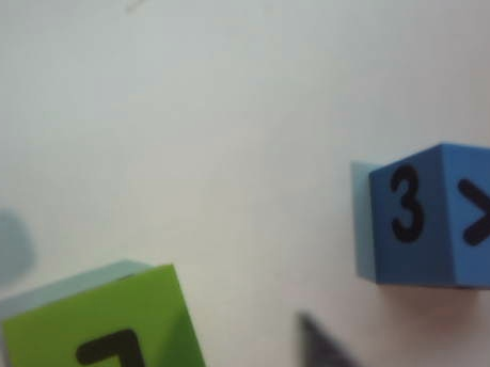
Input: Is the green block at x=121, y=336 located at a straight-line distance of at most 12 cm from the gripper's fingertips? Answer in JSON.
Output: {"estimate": true}
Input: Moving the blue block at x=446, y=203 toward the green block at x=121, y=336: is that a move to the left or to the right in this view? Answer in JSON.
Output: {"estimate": "left"}
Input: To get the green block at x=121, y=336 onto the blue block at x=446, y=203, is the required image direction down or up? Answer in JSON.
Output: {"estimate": "up"}
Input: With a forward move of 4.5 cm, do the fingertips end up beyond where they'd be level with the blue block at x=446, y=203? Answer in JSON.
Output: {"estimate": false}
